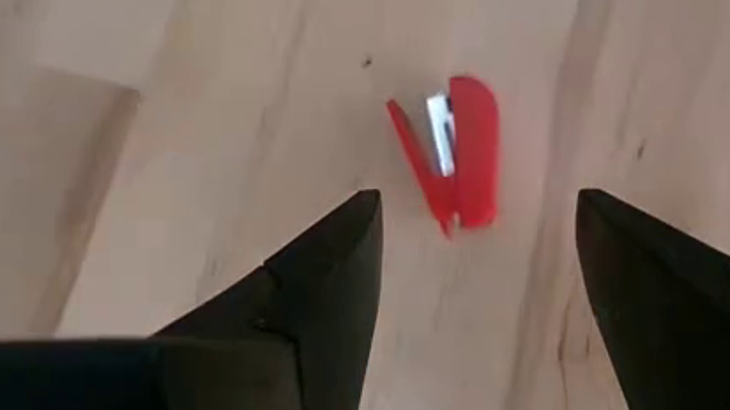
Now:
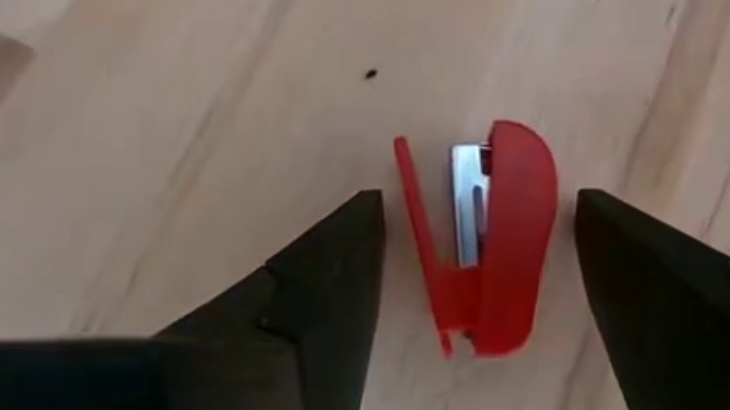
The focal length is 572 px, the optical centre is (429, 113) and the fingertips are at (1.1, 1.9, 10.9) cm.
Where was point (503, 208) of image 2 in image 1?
[464, 134]
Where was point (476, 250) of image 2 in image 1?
[452, 162]
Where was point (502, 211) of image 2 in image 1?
[464, 136]
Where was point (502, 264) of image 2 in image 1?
[469, 171]
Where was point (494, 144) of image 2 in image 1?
[452, 93]
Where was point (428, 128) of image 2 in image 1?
[410, 90]
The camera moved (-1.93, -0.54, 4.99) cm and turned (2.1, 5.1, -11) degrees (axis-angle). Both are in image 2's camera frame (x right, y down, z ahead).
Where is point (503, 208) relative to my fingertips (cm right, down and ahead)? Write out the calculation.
Match in image 1: (464, 134)
Lens distortion: small
Without the rotation = (464, 134) rotated by (-2.1, -5.1, 11) degrees = (407, 156)
Parallax in x = 407 - 503 = -96 px
Pixels from centre = 407 - 429 = -22 px
Depth = (focal length · move right - pixels from centre · move ahead) / parallax = (572 · (-1.93) - (-22) · 4.99) / (-96) = (-1103.96 - (-109.78)) / (-96) = -994.18 / (-96) = 10.4 cm
Right of the camera = (x - centre x) · depth / focal length = (503 - 429) · 10.4 / 572 = 1.3 cm
Down from the camera = (y - centre y) · depth / focal length = (208 - 113) · 10.4 / 572 = 1.7 cm
From the fingertips = (right, down, depth) - fingertips = (1.3, 1.7, 10.4) - (1.1, 1.9, 10.9) = (0.2, -0.2, -0.5) cm
Would the fingertips close on that exact spot? yes
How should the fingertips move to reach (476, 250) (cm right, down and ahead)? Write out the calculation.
Match in image 1: (452, 162)
Lens distortion: small
Without the rotation = (452, 162) rotated by (-2.1, -5.1, 11) degrees = (390, 182)
Parallax in x = 390 - 476 = -86 px
Pixels from centre = 390 - 429 = -39 px
Depth = (focal length · move right - pixels from centre · move ahead) / parallax = (572 · (-1.93) - (-39) · 4.99) / (-86) = (-1103.96 - (-194.61)) / (-86) = -909.35 / (-86) = 10.6 cm
Right of the camera = (x - centre x) · depth / focal length = (476 - 429) · 10.6 / 572 = 0.9 cm
Down from the camera = (y - centre y) · depth / focal length = (250 - 113) · 10.6 / 572 = 2.5 cm
From the fingertips = (right, down, depth) - fingertips = (0.9, 2.5, 10.6) - (1.1, 1.9, 10.9) = (-0.2, 0.6, -0.3) cm
Would the fingertips close on that exact spot? yes
